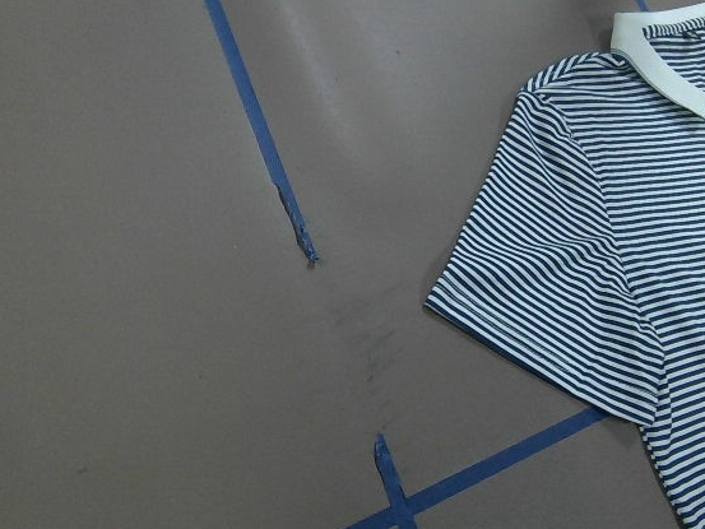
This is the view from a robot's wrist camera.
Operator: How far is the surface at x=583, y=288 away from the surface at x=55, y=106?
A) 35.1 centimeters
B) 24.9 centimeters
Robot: A)
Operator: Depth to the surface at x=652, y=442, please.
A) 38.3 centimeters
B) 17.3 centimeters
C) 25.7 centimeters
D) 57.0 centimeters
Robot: A)
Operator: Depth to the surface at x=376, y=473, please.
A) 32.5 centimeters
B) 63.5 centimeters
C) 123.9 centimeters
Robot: A)
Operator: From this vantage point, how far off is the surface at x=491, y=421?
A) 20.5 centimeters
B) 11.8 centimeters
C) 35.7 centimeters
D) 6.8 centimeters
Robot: C)
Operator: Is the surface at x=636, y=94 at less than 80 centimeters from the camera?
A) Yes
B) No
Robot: A)
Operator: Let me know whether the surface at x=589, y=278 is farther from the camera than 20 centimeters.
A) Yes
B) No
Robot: A)
